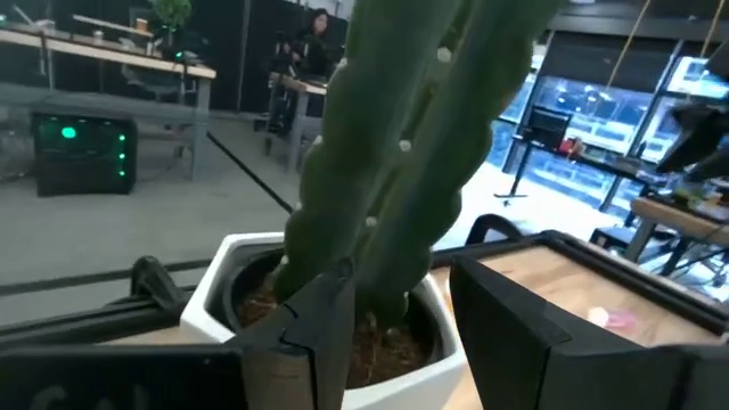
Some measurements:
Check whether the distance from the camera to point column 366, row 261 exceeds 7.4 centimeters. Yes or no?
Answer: yes
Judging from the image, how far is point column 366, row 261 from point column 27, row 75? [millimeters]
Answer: approx. 3223 millimeters
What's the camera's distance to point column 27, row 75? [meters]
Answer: approx. 2.351 meters
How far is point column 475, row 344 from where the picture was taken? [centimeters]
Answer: approx. 8.6 centimeters
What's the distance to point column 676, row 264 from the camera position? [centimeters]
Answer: approx. 250.4 centimeters
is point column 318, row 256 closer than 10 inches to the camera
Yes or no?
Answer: yes
